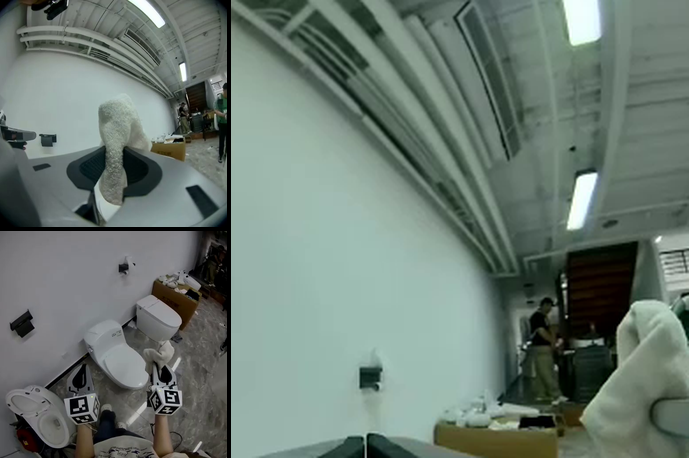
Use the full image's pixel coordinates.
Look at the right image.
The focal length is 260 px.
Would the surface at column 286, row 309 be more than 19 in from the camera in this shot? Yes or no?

yes

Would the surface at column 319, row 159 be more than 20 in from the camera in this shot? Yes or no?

yes

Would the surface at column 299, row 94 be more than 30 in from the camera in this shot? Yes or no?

yes

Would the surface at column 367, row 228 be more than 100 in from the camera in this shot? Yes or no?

no

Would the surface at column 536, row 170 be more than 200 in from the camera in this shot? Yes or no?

no

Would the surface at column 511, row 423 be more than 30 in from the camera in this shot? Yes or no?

yes

